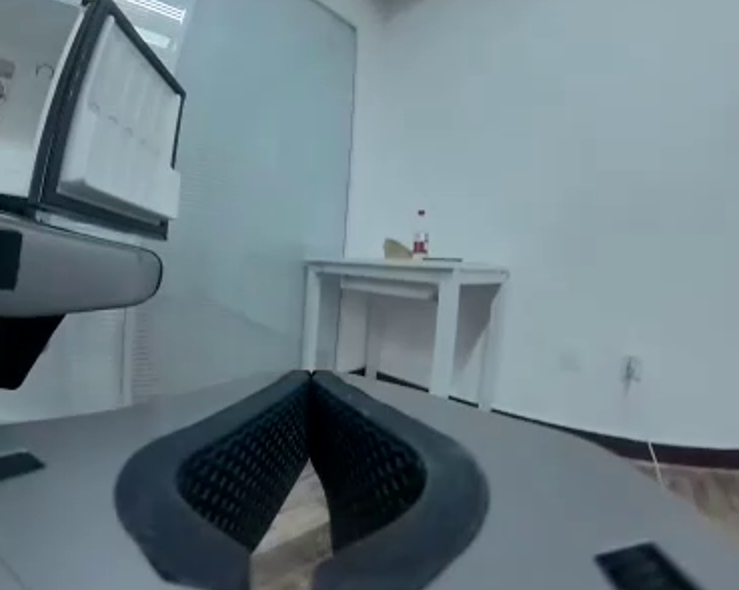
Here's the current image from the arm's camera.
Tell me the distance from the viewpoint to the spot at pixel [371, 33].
1.67 m
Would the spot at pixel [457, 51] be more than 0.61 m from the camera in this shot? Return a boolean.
true
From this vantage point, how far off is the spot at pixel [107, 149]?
0.39 m
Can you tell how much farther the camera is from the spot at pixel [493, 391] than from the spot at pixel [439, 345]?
0.46 m
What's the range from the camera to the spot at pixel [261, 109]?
1.20 m
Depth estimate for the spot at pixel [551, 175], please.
1.23 m
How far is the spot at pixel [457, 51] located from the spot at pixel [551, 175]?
0.95 m
